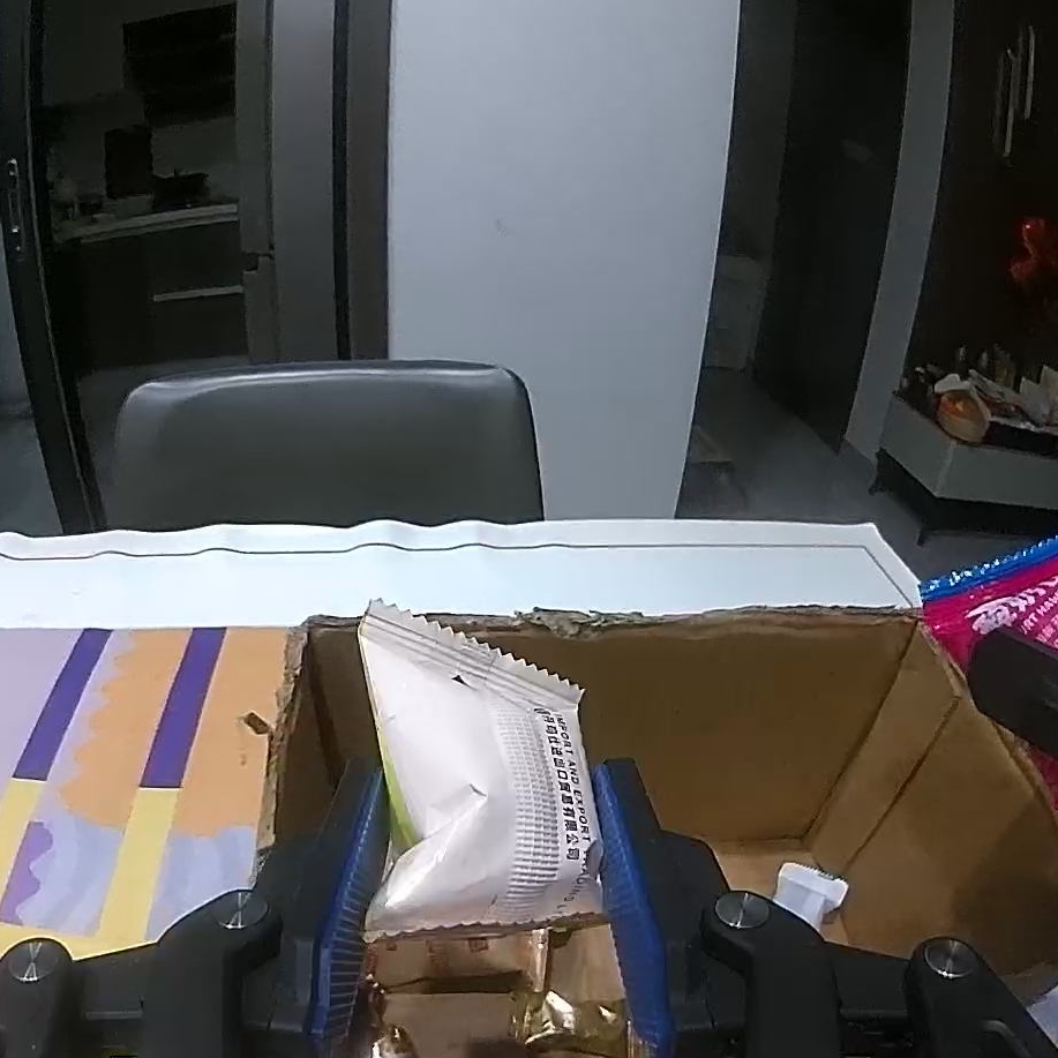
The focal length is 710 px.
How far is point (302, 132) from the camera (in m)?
1.070
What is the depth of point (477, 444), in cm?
57.4
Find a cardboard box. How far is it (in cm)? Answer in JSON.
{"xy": [902, 737], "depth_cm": 24.4}
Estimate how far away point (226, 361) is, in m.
2.952
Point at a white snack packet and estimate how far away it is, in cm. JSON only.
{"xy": [481, 795], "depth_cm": 9.7}
